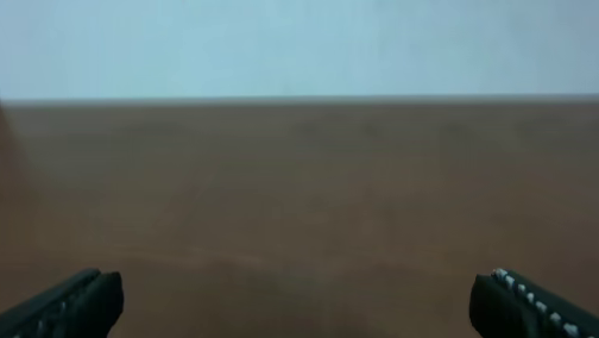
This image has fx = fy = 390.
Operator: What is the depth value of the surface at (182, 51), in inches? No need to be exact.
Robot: around 23 in
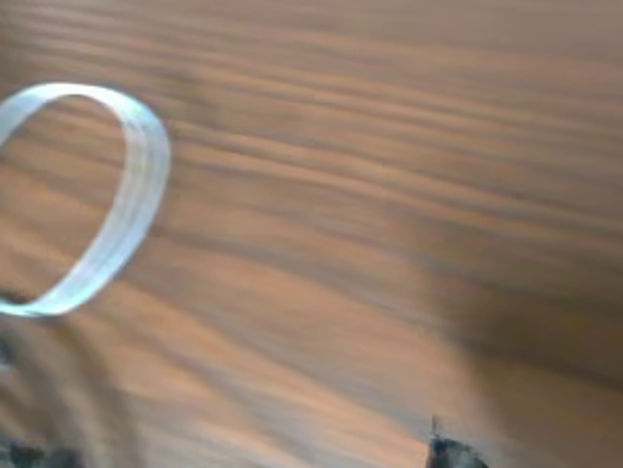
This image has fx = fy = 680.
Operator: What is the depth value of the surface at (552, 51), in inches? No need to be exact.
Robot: around 8 in
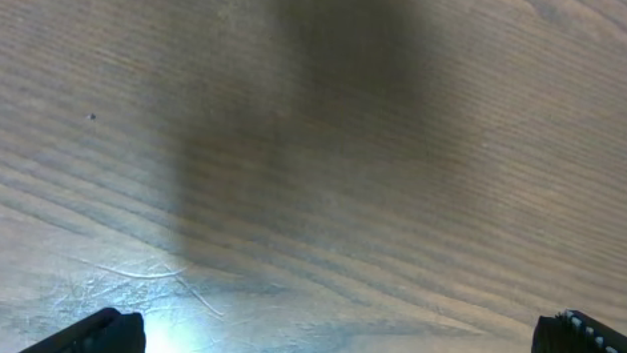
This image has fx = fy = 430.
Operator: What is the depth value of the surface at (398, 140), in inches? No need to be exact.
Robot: around 9 in
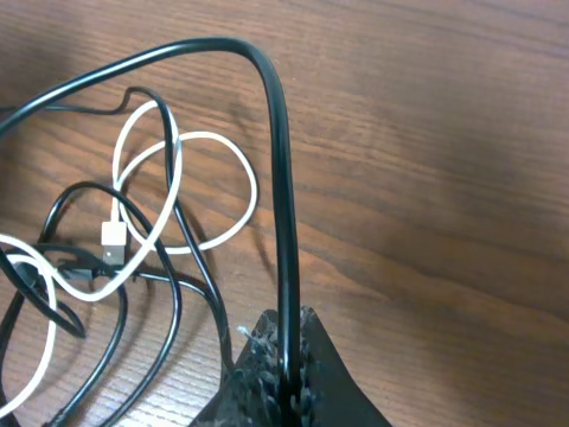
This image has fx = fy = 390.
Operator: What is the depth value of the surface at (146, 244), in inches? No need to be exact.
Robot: around 8 in
